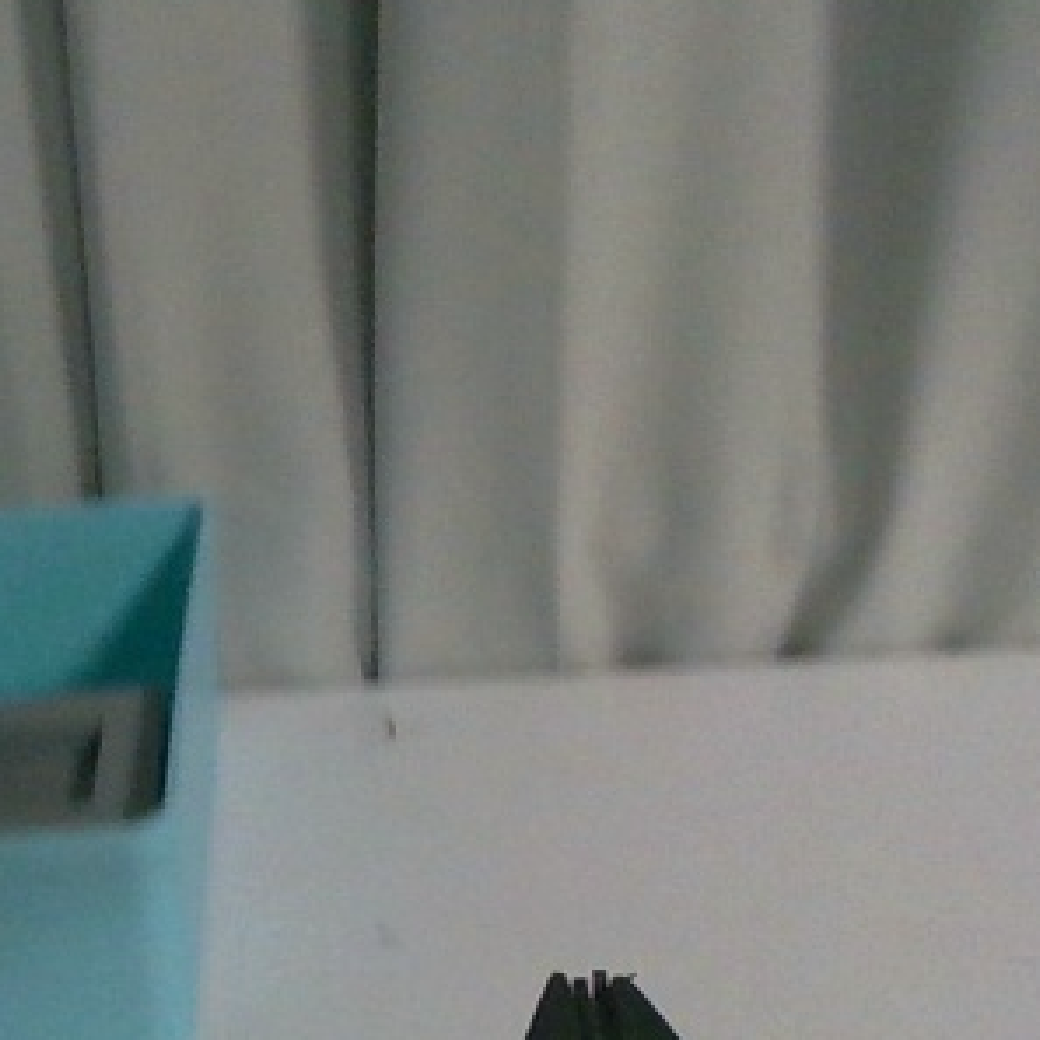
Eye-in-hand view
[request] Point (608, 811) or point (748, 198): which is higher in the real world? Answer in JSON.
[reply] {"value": "point (748, 198)"}
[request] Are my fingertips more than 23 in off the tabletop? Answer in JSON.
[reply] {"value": false}
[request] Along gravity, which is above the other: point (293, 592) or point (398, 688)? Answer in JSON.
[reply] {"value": "point (293, 592)"}
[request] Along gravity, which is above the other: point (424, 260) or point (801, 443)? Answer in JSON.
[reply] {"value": "point (424, 260)"}
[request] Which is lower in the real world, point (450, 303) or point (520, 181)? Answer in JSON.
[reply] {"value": "point (450, 303)"}
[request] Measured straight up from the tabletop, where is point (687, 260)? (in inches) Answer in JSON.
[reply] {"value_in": 7.8}
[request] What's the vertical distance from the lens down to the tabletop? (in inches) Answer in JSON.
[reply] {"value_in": 13.7}
